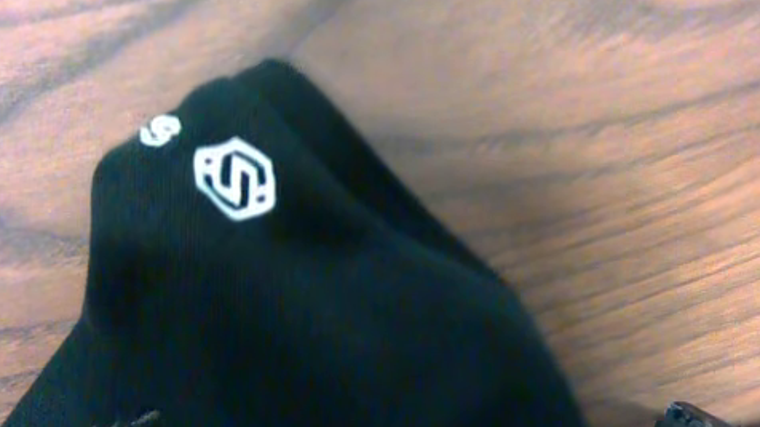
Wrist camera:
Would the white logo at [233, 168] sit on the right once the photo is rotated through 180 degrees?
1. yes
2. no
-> 1. yes
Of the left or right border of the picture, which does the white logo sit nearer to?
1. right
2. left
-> 2. left
